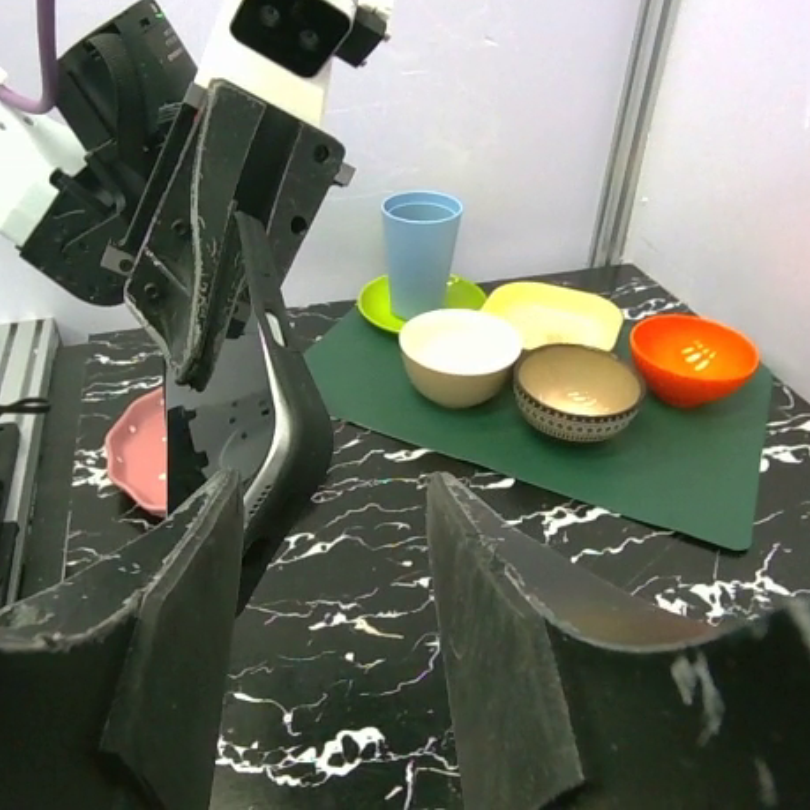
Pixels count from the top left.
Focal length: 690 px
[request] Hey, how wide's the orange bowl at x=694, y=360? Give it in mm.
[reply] approximately 111 mm
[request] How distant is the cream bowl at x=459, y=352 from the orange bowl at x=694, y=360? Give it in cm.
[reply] approximately 23.0 cm
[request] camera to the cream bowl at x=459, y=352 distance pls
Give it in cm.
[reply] approximately 69.2 cm
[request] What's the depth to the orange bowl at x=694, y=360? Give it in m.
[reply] approximately 0.677 m
